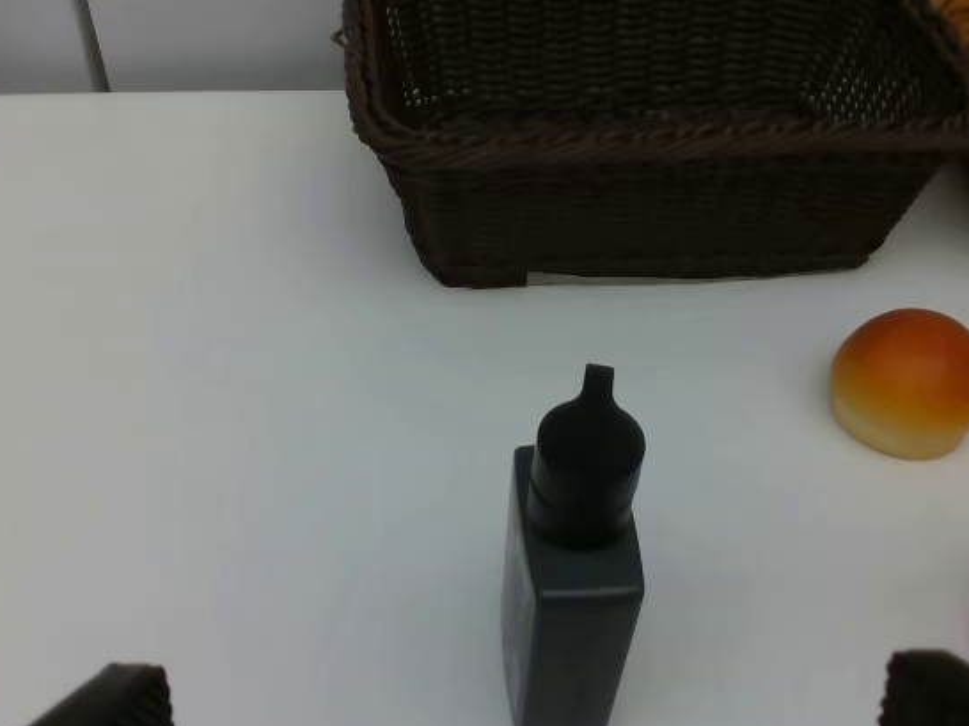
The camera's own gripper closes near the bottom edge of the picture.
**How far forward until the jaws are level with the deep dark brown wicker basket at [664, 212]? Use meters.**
Around 0.391 meters

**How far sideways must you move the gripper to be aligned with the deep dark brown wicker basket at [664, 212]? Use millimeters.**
76 millimeters to the right

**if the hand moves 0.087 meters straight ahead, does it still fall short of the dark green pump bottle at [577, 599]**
Yes

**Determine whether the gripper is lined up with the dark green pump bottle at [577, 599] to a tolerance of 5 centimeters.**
No

